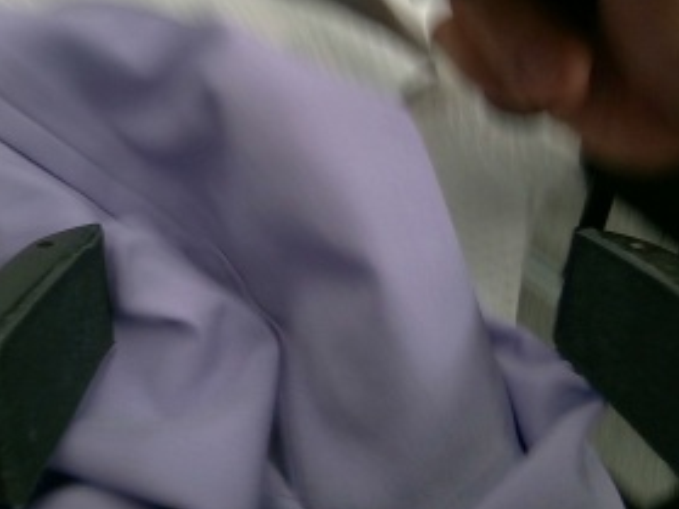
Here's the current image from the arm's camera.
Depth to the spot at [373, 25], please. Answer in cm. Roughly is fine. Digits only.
28
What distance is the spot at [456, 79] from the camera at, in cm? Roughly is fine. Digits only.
28
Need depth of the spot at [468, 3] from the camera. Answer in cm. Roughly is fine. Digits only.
15
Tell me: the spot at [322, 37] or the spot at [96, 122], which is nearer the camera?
spot at [96, 122]
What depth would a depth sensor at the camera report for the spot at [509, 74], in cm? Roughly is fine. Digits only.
15
